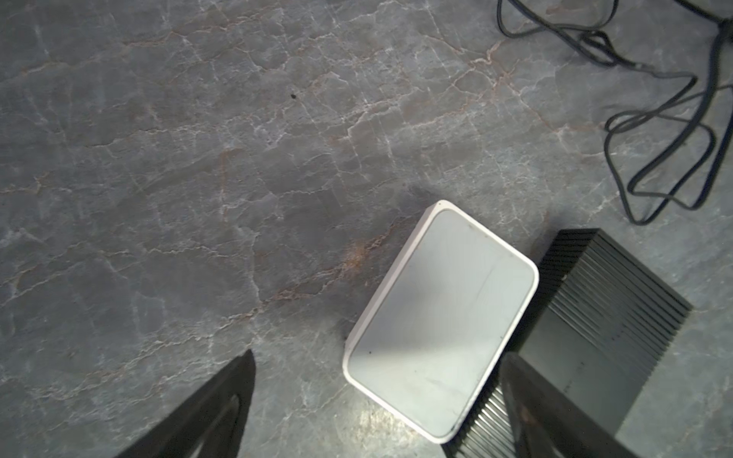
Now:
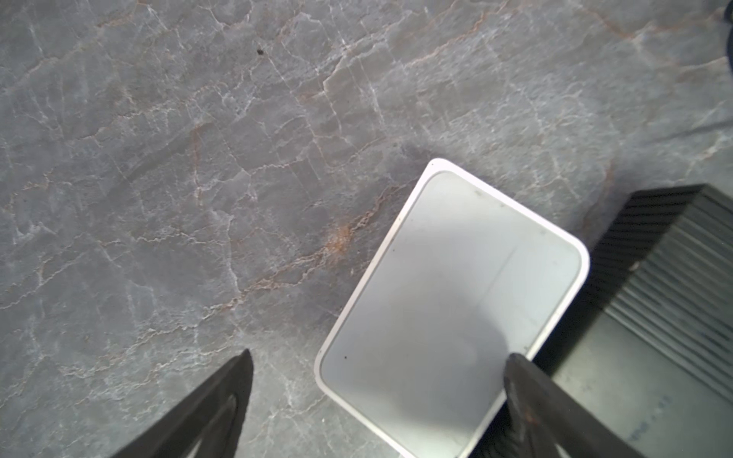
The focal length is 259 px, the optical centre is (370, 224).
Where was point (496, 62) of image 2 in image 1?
[476, 134]
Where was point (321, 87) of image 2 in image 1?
[345, 133]
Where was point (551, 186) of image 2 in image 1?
[511, 224]
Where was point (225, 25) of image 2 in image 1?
[261, 68]
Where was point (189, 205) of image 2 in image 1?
[213, 220]
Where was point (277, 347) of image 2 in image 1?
[295, 352]
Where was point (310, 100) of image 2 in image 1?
[336, 141]
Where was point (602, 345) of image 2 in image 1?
[546, 329]
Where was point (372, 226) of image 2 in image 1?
[384, 247]
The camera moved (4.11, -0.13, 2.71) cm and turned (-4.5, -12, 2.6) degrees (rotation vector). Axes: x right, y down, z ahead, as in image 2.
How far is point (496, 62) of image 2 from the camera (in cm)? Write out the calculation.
Same point in image 1: (476, 134)
Lens distortion: small, but non-square pixels can throw off triangulation
Estimated depth ~ 12.0 cm
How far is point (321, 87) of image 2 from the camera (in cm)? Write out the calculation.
Same point in image 1: (345, 133)
Lens distortion: small, but non-square pixels can throw off triangulation
Estimated depth ~ 13.3 cm
